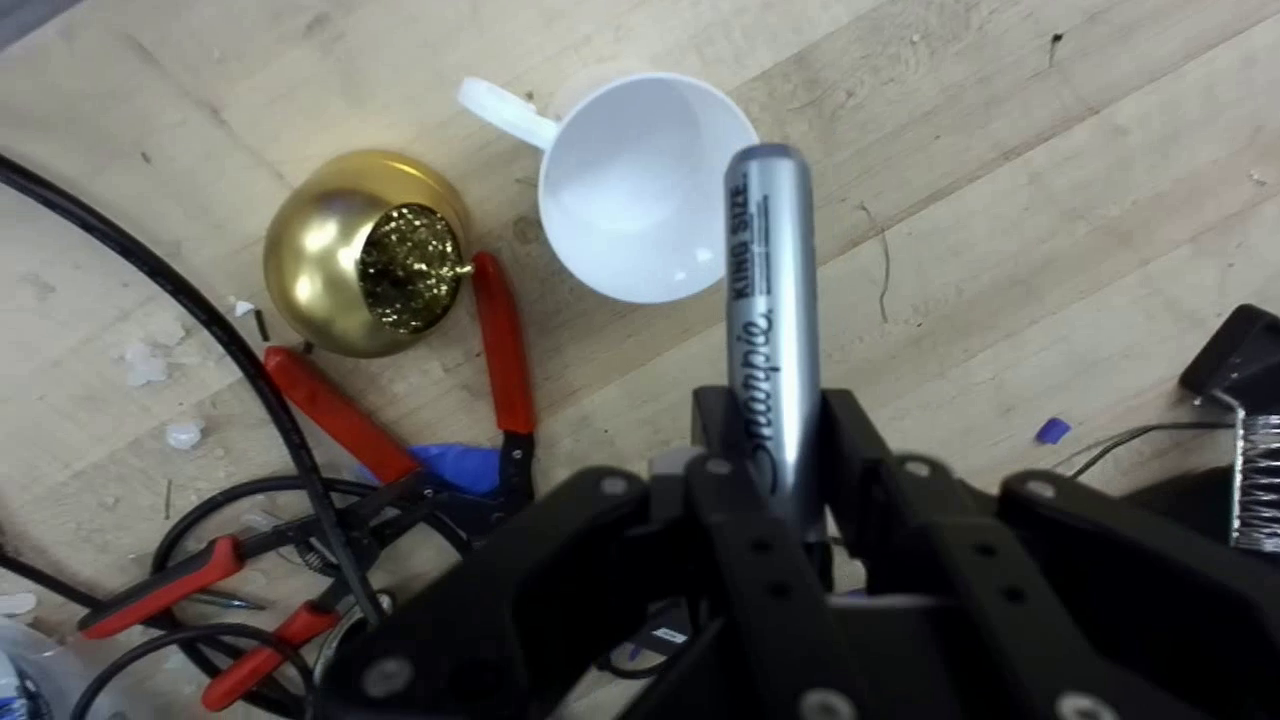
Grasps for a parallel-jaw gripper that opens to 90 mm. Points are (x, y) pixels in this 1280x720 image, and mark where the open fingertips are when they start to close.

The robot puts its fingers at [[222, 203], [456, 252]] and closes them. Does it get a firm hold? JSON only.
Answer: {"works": false, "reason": "slips"}

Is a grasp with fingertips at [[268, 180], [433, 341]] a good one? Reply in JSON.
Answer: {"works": true}

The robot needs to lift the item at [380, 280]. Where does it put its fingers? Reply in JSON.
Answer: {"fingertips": [[245, 197], [486, 305]]}

